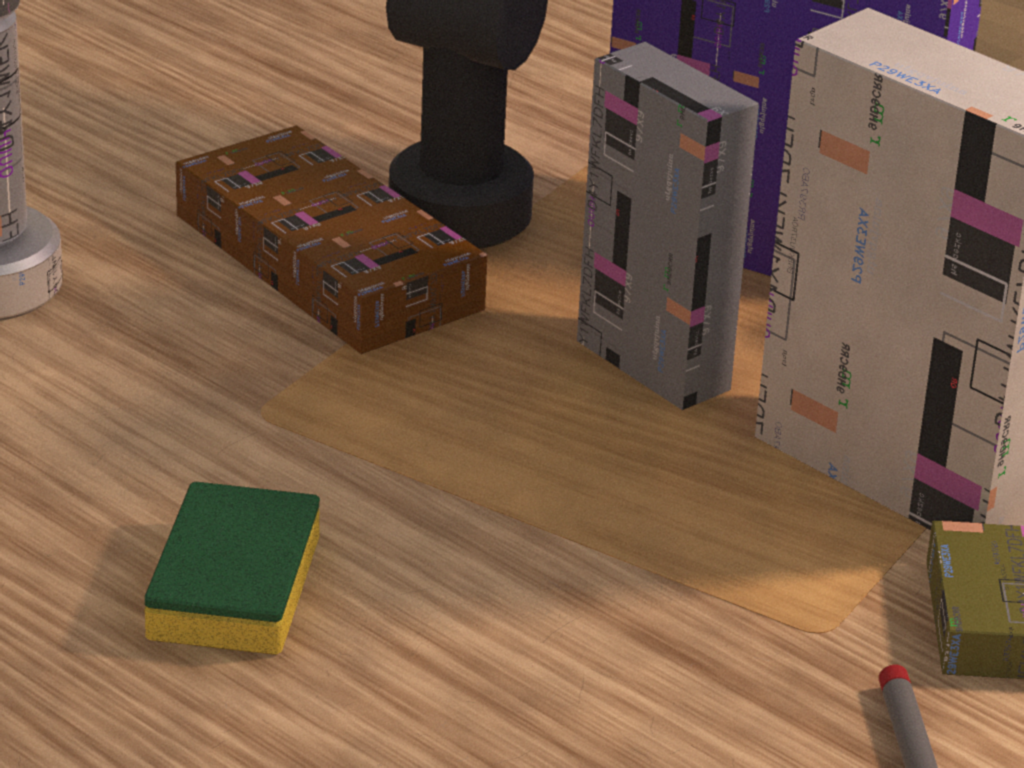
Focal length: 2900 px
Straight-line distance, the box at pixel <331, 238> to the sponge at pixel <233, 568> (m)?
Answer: 0.30
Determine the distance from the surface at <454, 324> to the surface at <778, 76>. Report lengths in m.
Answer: 0.23
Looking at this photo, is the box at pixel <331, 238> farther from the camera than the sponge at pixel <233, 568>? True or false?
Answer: True
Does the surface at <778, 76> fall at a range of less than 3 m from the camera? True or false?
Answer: True
